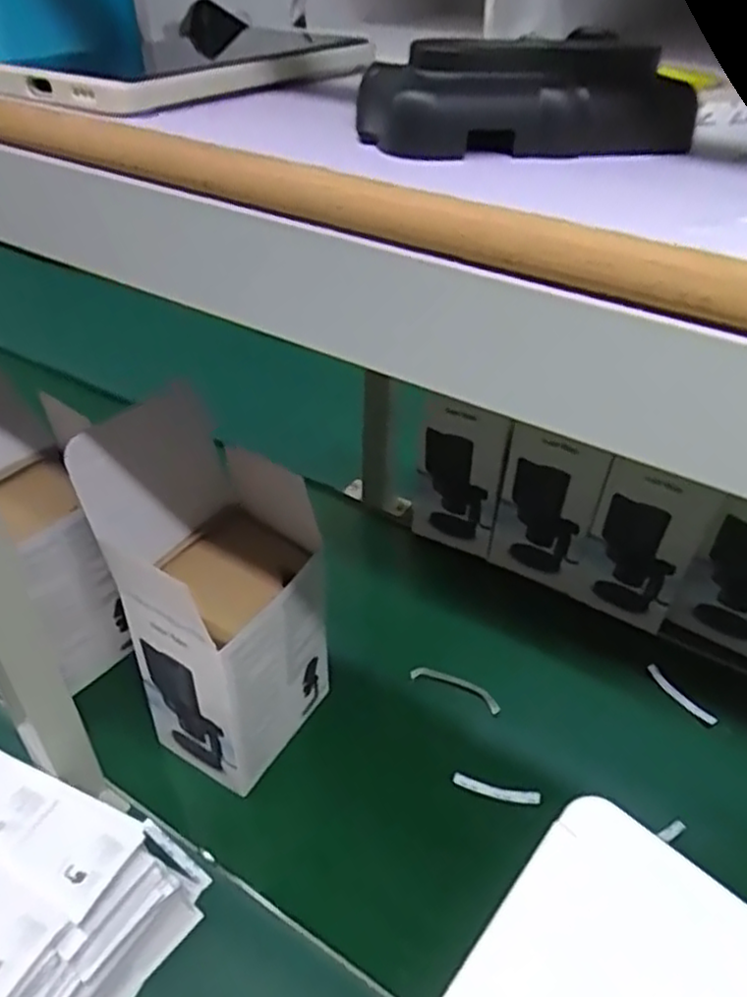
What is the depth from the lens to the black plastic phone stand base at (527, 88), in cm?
22.3
